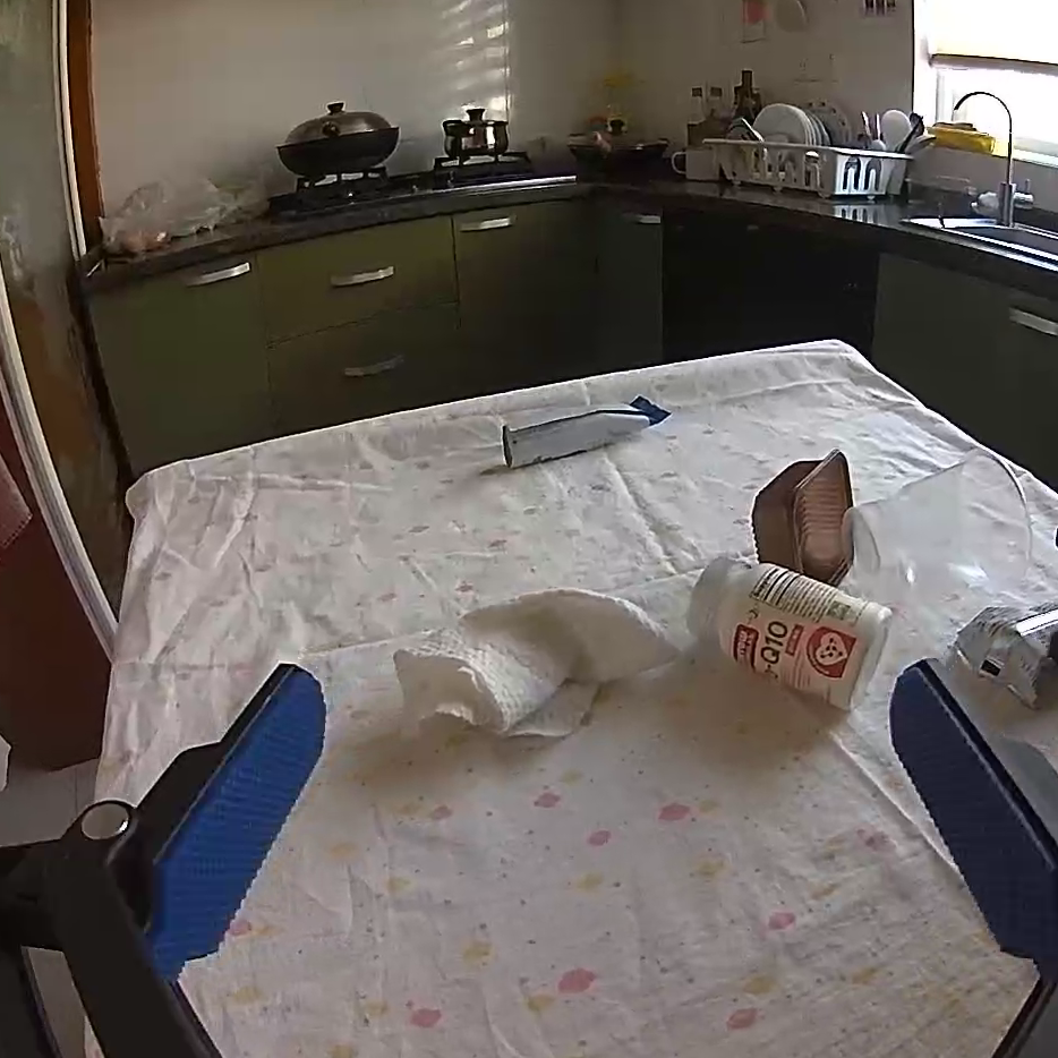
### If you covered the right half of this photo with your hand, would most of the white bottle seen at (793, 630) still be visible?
No

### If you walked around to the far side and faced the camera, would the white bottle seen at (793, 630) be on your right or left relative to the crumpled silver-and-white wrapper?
Right

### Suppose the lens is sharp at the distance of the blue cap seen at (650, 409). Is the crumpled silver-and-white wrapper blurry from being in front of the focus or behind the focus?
In front of the focus

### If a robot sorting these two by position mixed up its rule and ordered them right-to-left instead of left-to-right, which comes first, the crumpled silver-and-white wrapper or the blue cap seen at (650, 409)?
The crumpled silver-and-white wrapper

